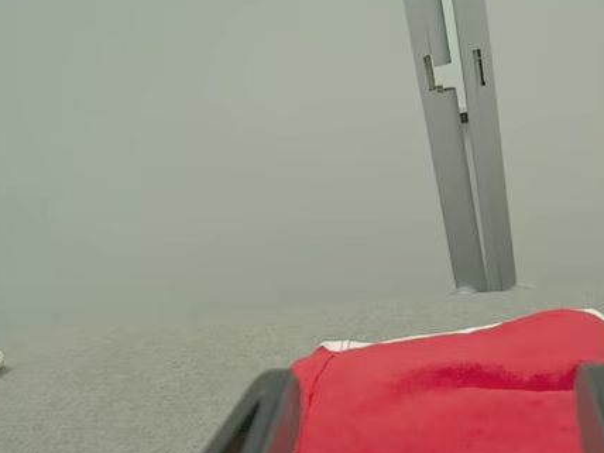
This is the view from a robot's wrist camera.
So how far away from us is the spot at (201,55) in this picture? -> 850 mm.
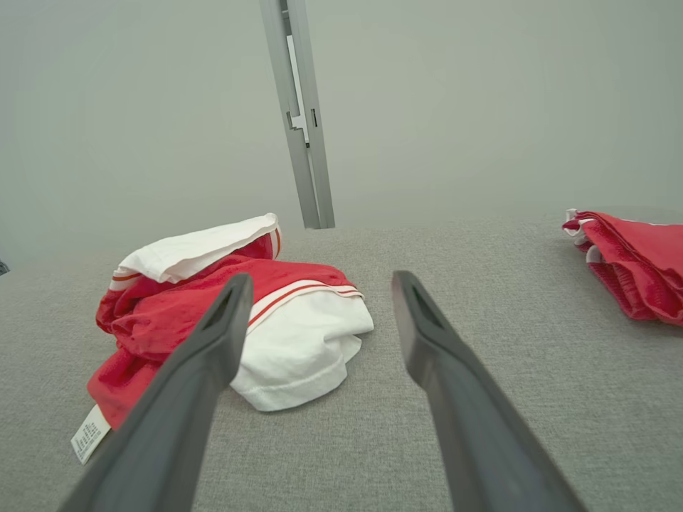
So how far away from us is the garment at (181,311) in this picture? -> 251 mm.
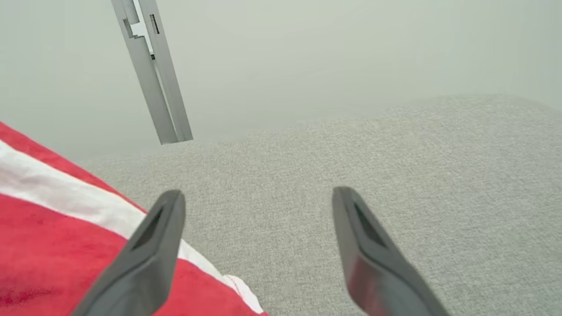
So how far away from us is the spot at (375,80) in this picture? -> 792 mm.
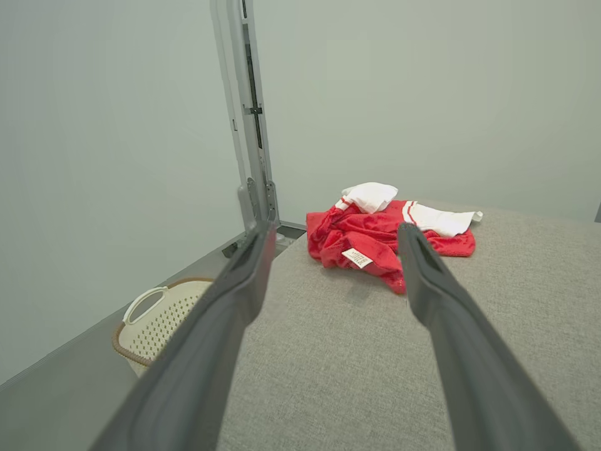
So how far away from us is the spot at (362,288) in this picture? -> 354 mm.
